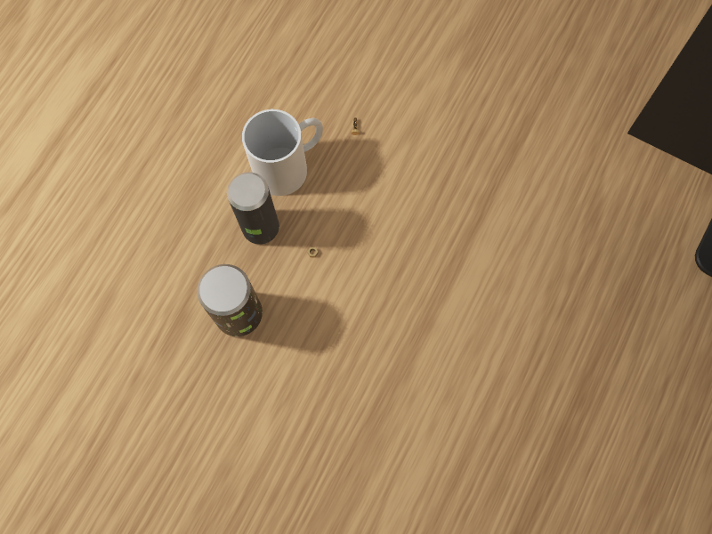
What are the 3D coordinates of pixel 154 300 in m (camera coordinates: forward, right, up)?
(1.100, -0.278, -0.046)

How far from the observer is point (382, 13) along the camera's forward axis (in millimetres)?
1236

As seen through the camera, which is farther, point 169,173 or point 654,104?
point 169,173

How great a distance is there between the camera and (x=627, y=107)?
46.46 inches

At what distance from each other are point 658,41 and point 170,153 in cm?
75.3

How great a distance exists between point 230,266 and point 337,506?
333mm

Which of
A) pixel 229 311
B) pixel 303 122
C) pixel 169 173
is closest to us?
pixel 229 311

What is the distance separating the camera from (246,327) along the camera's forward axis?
1.05 m

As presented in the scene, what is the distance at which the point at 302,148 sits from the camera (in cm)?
107.4

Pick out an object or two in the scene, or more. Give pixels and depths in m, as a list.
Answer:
- can [230,300]: 0.971 m

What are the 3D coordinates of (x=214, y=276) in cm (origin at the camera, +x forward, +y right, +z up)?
(98.1, -17.3, -1.1)

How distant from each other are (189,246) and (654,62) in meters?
0.74

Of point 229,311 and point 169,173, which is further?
point 169,173

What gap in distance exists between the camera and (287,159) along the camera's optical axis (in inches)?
41.23

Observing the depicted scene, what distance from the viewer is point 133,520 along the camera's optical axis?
39.82 inches

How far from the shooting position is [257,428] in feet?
3.43

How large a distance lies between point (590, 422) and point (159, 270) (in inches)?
24.25

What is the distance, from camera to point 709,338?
3.516 ft
